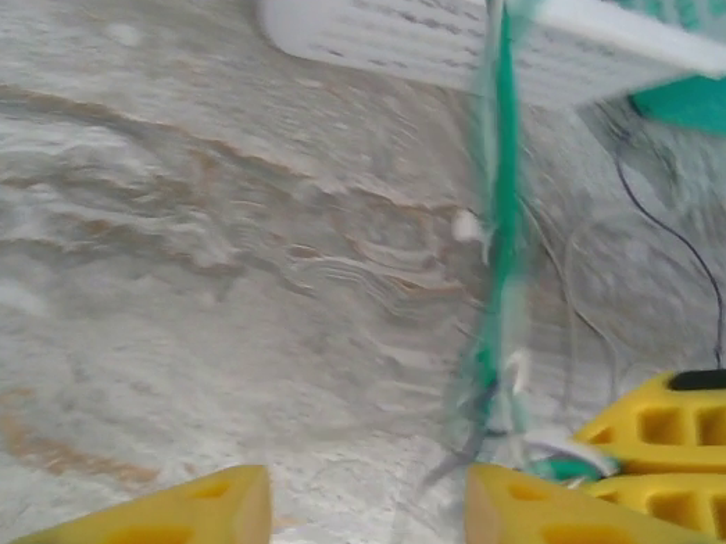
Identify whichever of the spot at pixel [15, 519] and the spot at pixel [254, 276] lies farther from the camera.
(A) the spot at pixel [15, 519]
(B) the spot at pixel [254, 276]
B
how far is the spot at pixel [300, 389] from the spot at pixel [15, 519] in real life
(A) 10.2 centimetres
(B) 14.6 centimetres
A
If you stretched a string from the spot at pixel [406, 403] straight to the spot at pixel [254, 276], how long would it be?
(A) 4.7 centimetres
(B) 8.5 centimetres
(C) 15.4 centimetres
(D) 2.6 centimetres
B
